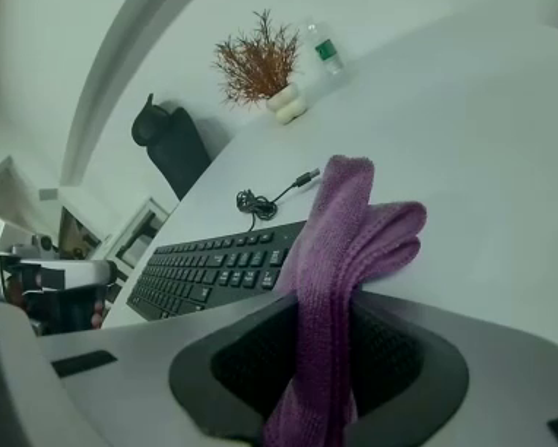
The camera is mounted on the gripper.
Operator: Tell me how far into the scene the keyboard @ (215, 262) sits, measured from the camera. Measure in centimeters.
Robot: 24.6 centimetres.
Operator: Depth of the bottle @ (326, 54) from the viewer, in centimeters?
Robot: 61.0 centimetres.
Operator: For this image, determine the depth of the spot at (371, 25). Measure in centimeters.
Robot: 52.9 centimetres.
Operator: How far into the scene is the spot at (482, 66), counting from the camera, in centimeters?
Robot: 17.2 centimetres.
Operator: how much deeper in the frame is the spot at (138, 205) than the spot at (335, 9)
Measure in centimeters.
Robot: 134.3 centimetres.
